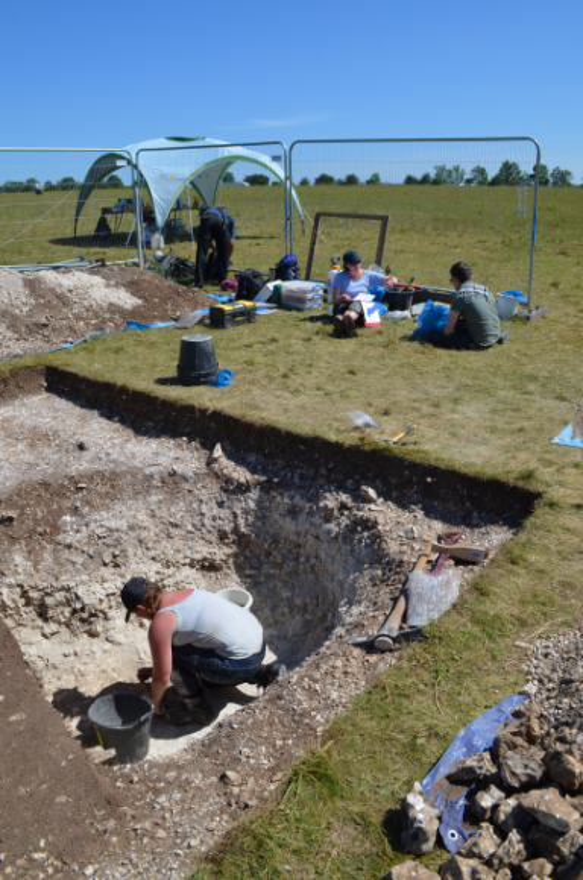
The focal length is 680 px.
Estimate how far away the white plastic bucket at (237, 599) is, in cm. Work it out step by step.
Edges: (215, 592), (250, 607)
True span across the line of sight ≈ 29.0 cm
Apparent span = √((250 − 215)² + (607 − 592)²) = 38 px
Depth = focal length × true span / apparent span = 680 × 29.0 / 38 = 518.9 cm
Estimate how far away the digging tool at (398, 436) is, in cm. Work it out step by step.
Edges: (381, 441), (417, 427)
True span across the line of sight ≈ 34.1 cm
Apparent span = √((417 − 381)² + (441 − 427)²) = 39 px
Depth = focal length × true span / apparent span = 680 × 34.1 / 39 = 594.6 cm
